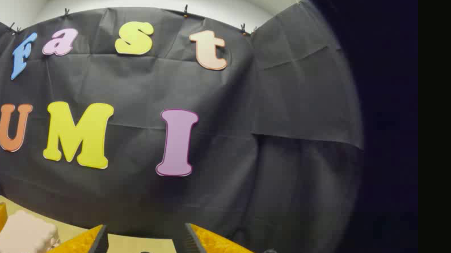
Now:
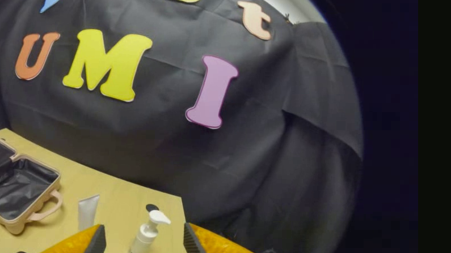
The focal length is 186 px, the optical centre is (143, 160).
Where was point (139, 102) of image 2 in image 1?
[113, 167]
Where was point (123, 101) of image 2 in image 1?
[99, 168]
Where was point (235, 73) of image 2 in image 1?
[195, 119]
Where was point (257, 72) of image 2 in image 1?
[218, 107]
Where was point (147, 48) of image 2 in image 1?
[110, 115]
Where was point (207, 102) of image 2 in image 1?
[174, 154]
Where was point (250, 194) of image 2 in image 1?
[238, 224]
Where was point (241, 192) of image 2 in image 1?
[229, 224]
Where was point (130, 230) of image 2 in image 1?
out of view
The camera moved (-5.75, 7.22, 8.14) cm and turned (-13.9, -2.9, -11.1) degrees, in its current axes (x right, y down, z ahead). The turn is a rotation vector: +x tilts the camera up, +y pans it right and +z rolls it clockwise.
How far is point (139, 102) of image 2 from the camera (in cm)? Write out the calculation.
Match in image 1: (113, 167)
Lens distortion: too large to triangulate
Depth ≈ 71.9 cm
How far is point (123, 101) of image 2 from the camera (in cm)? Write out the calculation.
Match in image 1: (99, 168)
Lens distortion: too large to triangulate
Depth ≈ 73.0 cm
